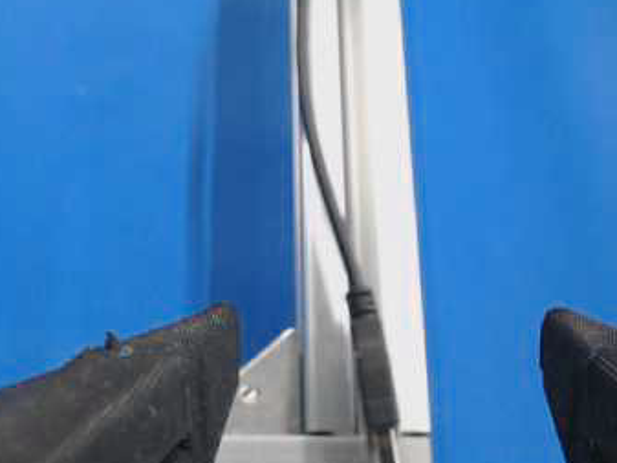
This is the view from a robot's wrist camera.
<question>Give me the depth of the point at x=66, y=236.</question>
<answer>about 0.331 meters</answer>
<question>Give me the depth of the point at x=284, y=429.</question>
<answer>about 0.287 meters</answer>
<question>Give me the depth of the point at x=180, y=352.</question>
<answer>about 0.124 meters</answer>
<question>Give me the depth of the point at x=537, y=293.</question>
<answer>about 0.339 meters</answer>
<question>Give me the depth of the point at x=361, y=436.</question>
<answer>about 0.278 meters</answer>
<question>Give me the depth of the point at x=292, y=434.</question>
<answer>about 0.286 meters</answer>
